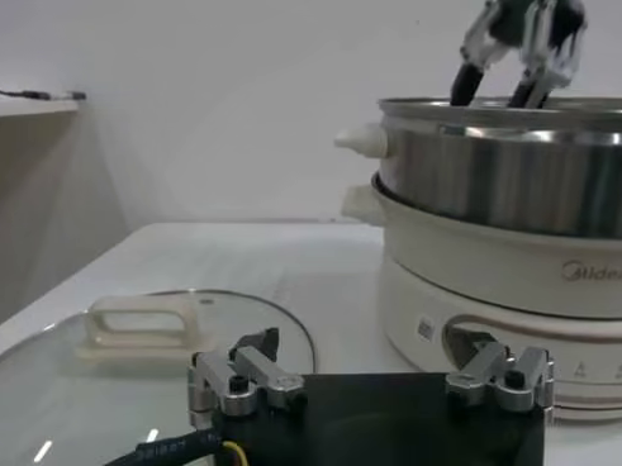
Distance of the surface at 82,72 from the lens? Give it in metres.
Around 0.710 m.
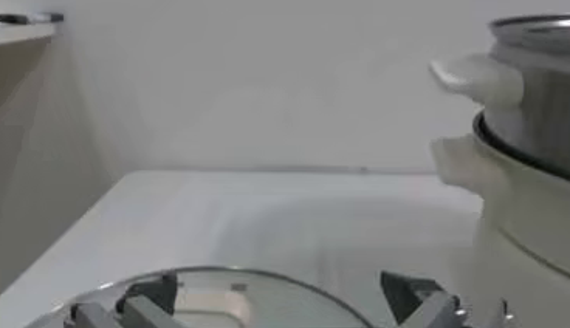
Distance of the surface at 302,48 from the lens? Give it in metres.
Around 0.669 m.
